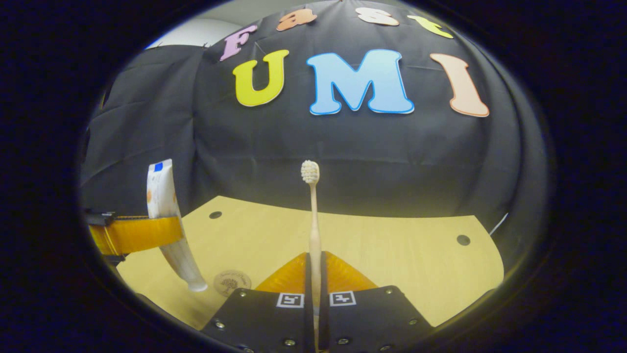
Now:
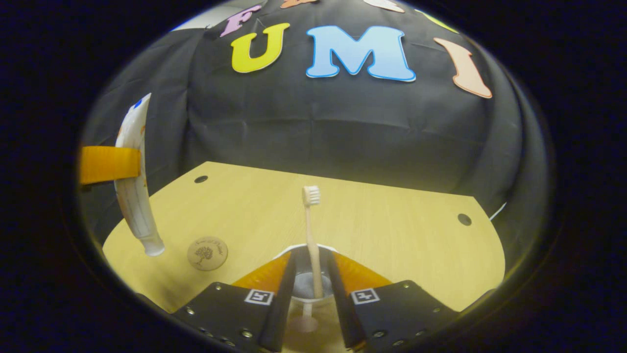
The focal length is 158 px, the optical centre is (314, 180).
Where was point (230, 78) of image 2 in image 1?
[236, 111]
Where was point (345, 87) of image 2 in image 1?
[347, 124]
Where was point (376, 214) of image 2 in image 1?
[380, 246]
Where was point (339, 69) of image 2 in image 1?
[341, 105]
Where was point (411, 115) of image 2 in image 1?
[410, 149]
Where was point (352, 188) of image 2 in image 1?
[358, 222]
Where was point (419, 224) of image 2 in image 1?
[418, 252]
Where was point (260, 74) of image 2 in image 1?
[265, 109]
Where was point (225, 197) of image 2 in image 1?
[242, 233]
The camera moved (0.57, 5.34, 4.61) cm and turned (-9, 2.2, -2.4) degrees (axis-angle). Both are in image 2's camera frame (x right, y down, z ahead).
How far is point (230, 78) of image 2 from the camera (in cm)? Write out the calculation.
Match in image 1: (236, 111)
Lens distortion: too large to triangulate
Depth by eye ≈ 50.9 cm
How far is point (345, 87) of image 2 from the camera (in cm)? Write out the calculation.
Match in image 1: (347, 124)
Lens distortion: too large to triangulate
Depth by eye ≈ 41.1 cm
